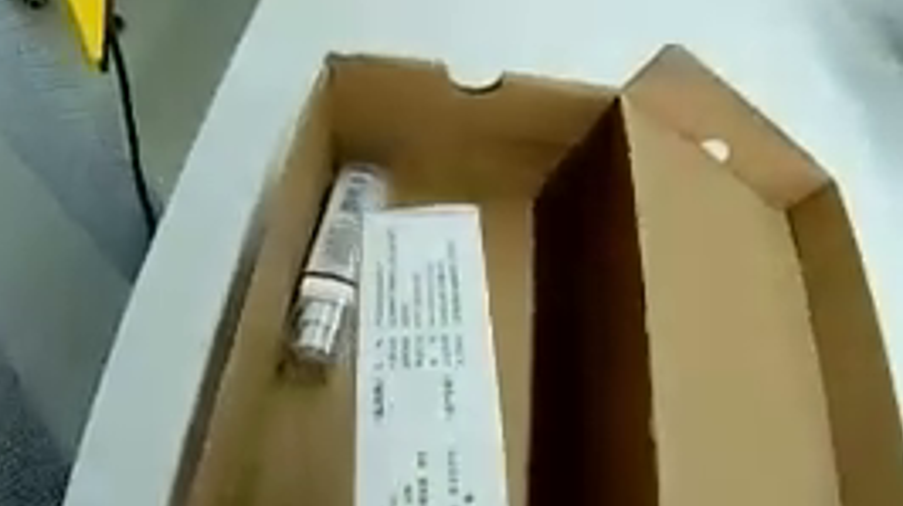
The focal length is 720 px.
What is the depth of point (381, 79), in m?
0.361
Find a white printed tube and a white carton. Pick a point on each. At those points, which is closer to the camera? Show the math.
White printed tube: pixel (361, 191), depth ≈ 37.6 cm
White carton: pixel (429, 500), depth ≈ 12.3 cm
Comparison: 12.3 < 37.6
Closer: white carton
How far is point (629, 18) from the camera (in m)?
0.568
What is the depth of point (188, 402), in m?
0.329
